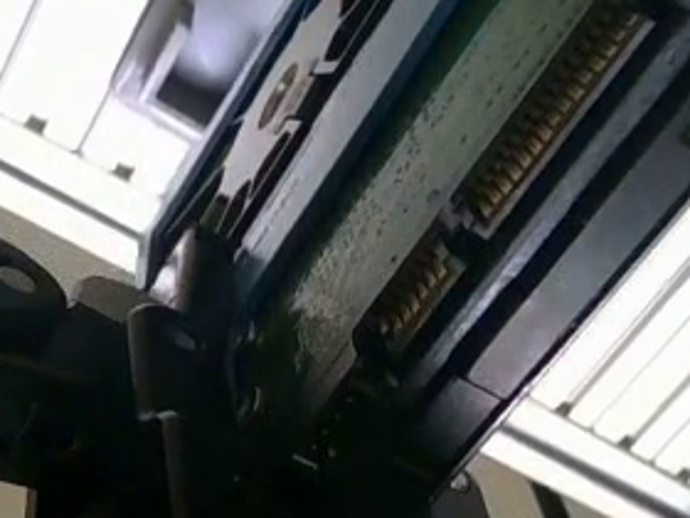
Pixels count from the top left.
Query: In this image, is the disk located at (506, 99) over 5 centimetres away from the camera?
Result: yes
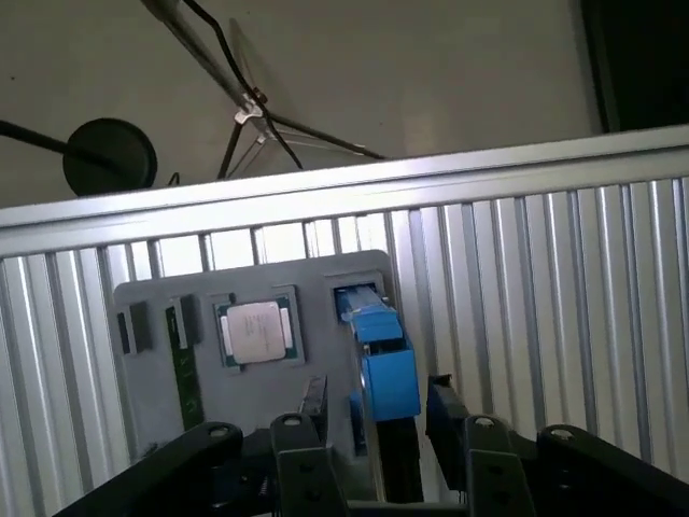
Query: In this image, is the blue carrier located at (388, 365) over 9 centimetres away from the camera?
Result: yes
